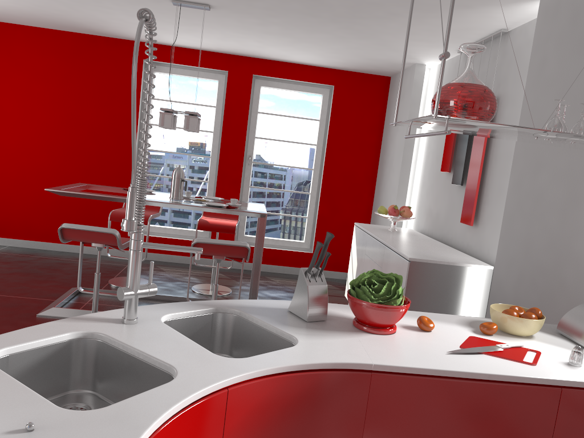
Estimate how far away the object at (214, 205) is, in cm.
409.5
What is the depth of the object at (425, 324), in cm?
188.1
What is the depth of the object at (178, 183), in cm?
428.5
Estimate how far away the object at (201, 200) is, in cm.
430.8
